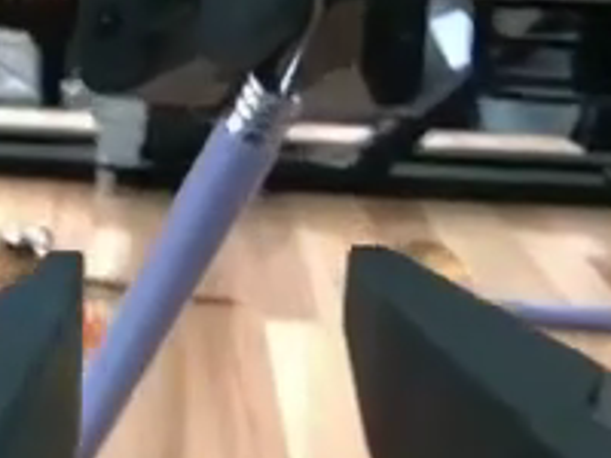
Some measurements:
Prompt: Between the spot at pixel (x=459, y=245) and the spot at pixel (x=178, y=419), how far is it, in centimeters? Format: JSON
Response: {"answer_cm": 29.3}

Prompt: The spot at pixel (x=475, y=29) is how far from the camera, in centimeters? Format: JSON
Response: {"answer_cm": 23.9}

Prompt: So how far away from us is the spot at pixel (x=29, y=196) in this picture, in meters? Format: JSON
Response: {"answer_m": 0.691}

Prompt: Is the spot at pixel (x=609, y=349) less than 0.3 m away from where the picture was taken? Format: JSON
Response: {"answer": false}

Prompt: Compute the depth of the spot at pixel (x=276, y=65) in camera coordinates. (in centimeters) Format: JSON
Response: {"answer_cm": 16.5}

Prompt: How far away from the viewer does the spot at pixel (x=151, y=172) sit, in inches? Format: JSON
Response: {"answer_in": 29.2}

